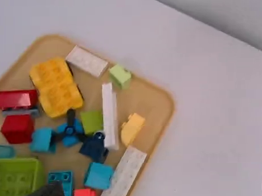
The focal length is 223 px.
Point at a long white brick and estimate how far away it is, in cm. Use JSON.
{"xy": [123, 180], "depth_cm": 32.1}
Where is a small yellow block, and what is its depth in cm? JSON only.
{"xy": [132, 128], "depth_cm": 32.8}
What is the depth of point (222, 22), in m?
0.468
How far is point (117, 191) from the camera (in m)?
0.315
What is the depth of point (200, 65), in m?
0.423
